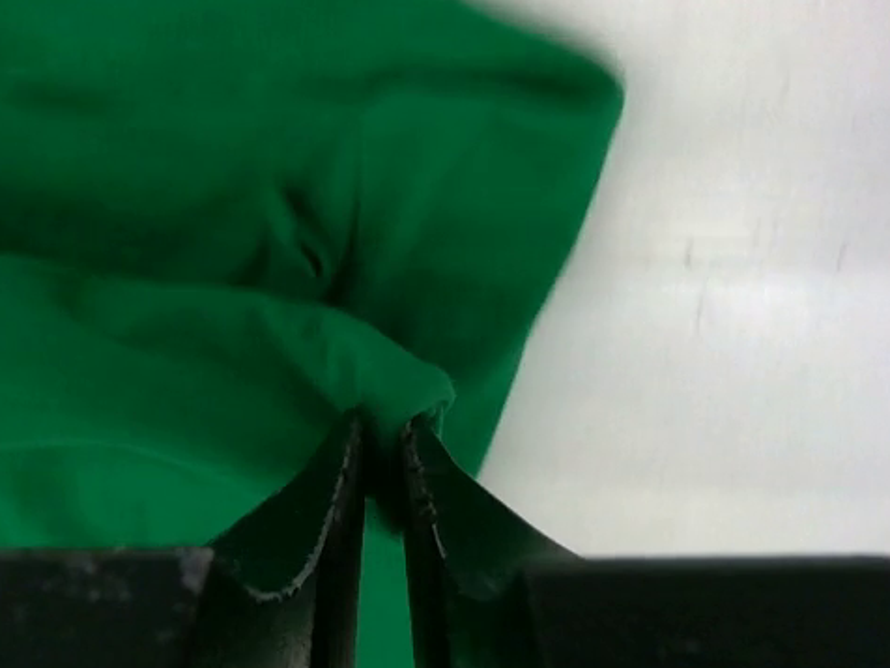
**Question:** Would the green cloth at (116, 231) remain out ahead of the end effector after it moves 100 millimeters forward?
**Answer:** no

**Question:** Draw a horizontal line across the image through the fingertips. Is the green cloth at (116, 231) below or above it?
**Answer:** above

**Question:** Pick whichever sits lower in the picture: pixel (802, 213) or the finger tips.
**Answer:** the finger tips

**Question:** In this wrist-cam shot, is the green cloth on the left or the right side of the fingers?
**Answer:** left

